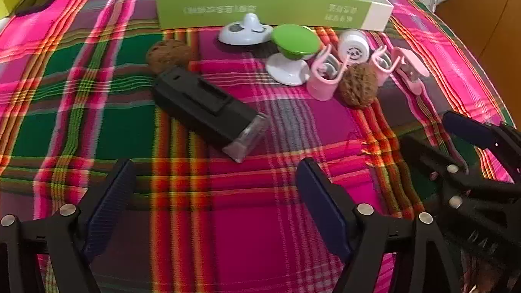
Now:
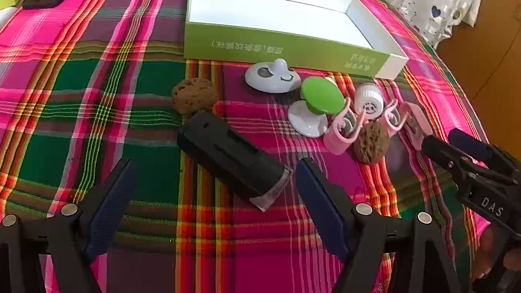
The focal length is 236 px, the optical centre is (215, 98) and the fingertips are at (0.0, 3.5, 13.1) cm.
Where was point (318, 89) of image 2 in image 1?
[289, 33]
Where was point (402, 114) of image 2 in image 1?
[393, 58]
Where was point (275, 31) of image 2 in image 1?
out of view
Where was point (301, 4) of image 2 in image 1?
out of view
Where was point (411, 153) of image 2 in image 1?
[410, 98]
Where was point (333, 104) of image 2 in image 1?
[307, 45]
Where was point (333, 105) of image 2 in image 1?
[307, 46]
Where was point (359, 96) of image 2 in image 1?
[341, 43]
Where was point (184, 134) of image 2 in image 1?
[156, 89]
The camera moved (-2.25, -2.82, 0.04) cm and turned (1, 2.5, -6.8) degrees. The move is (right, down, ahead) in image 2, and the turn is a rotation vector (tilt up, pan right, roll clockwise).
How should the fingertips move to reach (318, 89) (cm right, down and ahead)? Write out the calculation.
Same point in image 1: (289, 33)
Lens distortion: too large to triangulate
Depth ~ 15.0 cm
Right of the camera ~ 7.0 cm
Down from the camera ~ -0.6 cm
From the fingertips = (right, down, depth) - fingertips = (7.0, -0.6, 15.0) - (0.0, 3.5, 13.1) = (7.0, -4.1, 1.9) cm
Would the fingertips close on that exact spot? no
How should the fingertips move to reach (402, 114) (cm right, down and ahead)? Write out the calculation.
Same point in image 1: (393, 58)
Lens distortion: too large to triangulate
Depth ~ 17.0 cm
Right of the camera ~ 17.7 cm
Down from the camera ~ 1.5 cm
From the fingertips = (right, down, depth) - fingertips = (17.7, 1.5, 17.0) - (0.0, 3.5, 13.1) = (17.7, -2.0, 3.9) cm
Would the fingertips close on that exact spot? no
